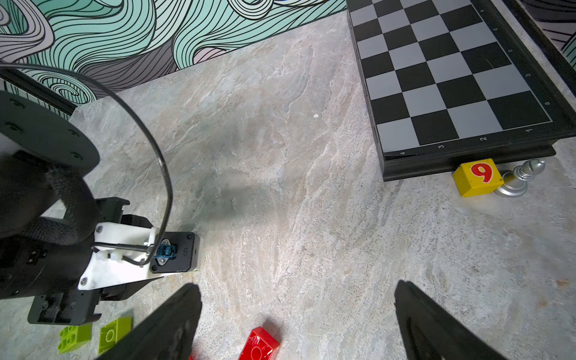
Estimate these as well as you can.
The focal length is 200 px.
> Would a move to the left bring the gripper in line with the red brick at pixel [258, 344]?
yes
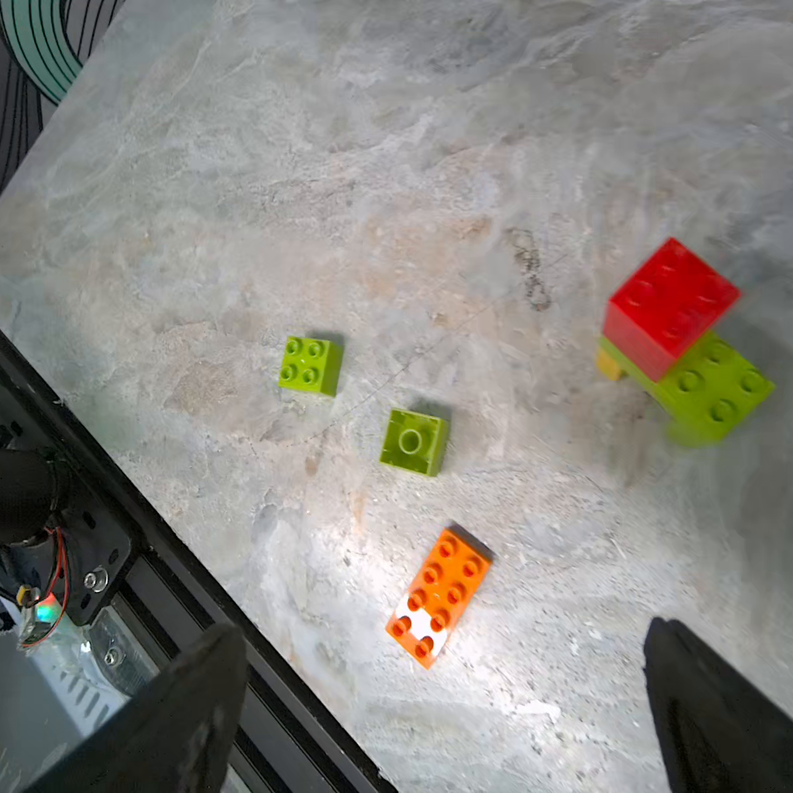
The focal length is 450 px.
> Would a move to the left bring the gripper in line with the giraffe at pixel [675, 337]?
no
